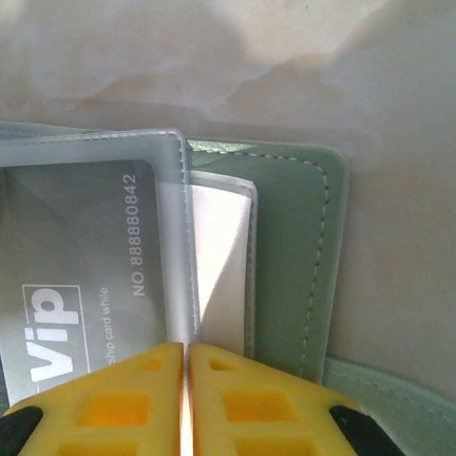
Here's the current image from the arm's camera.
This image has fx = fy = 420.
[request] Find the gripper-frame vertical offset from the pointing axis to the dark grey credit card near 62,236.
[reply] Up: 26 mm
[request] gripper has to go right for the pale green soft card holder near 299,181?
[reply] Yes
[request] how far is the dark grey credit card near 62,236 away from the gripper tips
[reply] 40 mm
